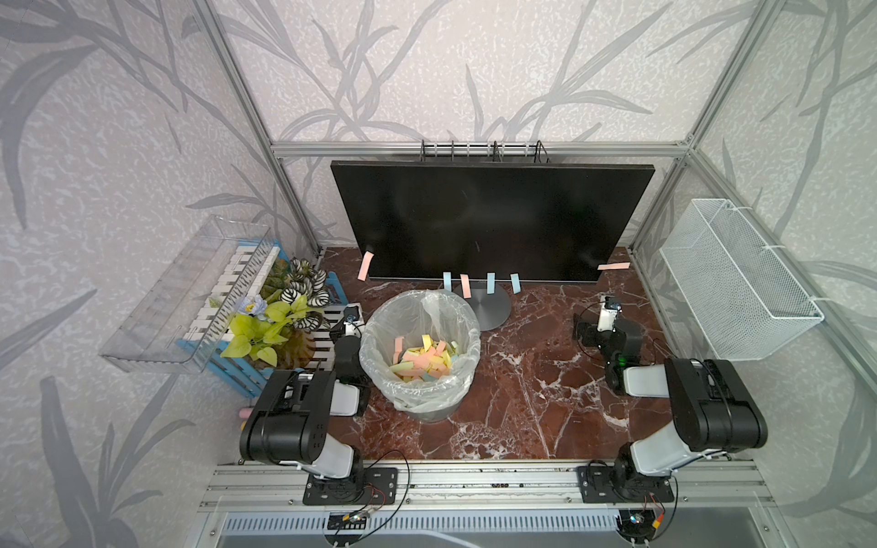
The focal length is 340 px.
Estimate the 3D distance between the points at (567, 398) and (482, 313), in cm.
34.7
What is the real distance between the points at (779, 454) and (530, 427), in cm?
52.2
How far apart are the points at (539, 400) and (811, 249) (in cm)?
65.1
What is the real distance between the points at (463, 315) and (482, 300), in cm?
33.6
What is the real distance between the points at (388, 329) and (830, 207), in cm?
89.6
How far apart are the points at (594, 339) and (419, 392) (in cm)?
48.9
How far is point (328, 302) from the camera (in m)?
0.76
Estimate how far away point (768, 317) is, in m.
0.60
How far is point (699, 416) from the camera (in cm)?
45.9
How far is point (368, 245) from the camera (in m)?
0.89
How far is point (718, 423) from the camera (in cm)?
45.3
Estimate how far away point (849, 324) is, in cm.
58.7
